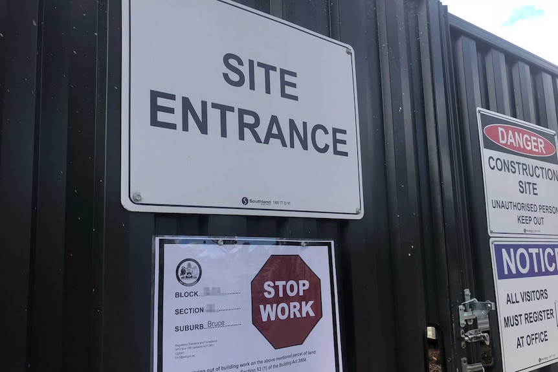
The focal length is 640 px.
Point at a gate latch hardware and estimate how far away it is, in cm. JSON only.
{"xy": [473, 309], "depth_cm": 125.6}
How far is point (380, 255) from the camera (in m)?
1.129
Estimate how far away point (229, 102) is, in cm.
97.0
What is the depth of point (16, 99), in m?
0.838
